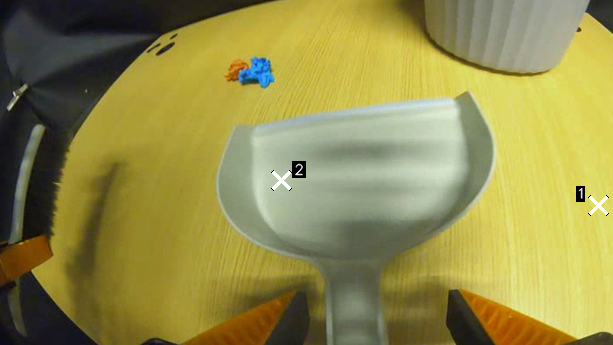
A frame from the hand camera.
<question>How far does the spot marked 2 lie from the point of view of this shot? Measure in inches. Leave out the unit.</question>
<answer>8.6</answer>
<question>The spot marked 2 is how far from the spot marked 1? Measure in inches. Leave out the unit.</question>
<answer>9.9</answer>
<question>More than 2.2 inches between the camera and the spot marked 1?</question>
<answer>Yes.</answer>
